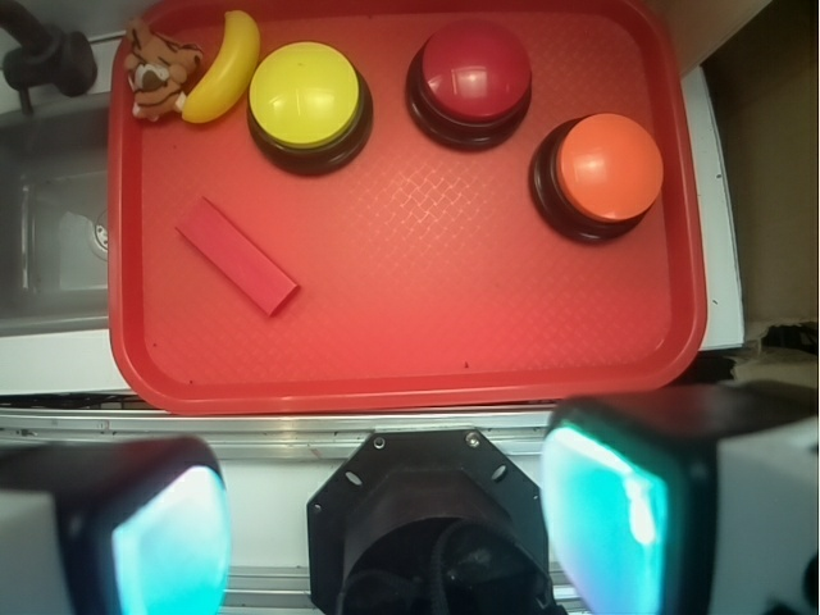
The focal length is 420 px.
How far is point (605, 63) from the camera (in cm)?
30.2
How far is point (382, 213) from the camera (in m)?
0.293
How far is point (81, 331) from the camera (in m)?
0.292
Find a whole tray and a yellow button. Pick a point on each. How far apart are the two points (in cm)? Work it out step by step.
Whole tray: at (410, 373), depth ≈ 29.0 cm
Yellow button: at (304, 90), depth ≈ 25.7 cm
Difference in the image plane ≈ 19.2 cm
Depth difference = 29.0 - 25.7 = 3.3 cm
Distance = sqrt(difference in the image plane^2 + depth difference^2) = sqrt(19.2^2 + 3.3^2) = 19.5 cm
